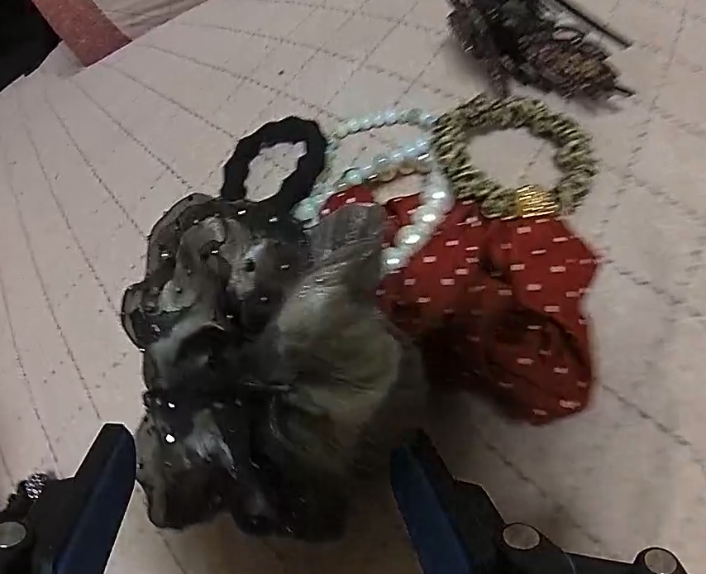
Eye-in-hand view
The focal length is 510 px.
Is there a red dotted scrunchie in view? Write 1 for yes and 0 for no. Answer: 1
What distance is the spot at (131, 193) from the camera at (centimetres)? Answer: Roughly 26.3 cm.
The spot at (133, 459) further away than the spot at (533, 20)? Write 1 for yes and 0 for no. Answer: 0
